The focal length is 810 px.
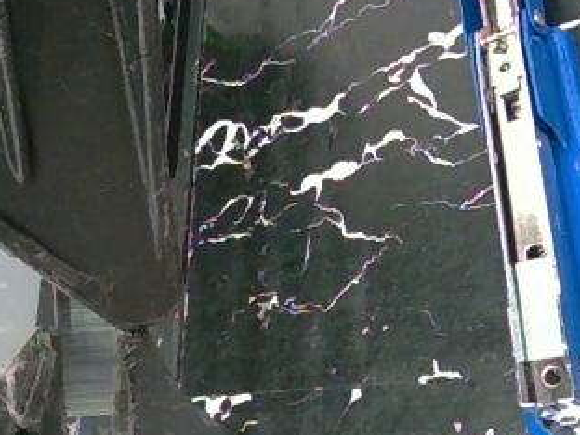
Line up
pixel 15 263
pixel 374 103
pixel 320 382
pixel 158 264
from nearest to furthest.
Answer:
1. pixel 158 264
2. pixel 320 382
3. pixel 374 103
4. pixel 15 263

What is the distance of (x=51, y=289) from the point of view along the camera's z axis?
468 millimetres

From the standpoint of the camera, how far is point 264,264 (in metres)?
0.370

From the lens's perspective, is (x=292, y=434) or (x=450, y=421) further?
(x=292, y=434)

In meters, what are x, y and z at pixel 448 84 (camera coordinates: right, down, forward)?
(0.061, -0.053, 0.341)

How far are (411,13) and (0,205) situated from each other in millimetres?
274

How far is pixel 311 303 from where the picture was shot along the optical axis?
0.346 metres

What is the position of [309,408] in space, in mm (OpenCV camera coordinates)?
(7, 77, 329)

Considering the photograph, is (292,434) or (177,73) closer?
(292,434)

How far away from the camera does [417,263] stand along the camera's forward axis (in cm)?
32.2

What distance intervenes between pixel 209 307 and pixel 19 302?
0.558 feet

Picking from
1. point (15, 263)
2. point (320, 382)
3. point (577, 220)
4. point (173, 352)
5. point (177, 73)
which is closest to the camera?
point (577, 220)

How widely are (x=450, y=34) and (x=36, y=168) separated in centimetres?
25.5

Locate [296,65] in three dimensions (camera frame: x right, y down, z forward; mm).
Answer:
(2, -73, 399)

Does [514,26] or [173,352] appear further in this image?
[173,352]

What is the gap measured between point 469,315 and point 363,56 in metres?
0.132

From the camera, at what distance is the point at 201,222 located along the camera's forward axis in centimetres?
40.6

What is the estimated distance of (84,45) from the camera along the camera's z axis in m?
0.126

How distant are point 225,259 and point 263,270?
26 mm

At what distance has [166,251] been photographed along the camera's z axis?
137 millimetres

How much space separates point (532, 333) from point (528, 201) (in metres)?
0.044

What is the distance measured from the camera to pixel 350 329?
0.330m

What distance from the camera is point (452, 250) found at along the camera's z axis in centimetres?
31.5
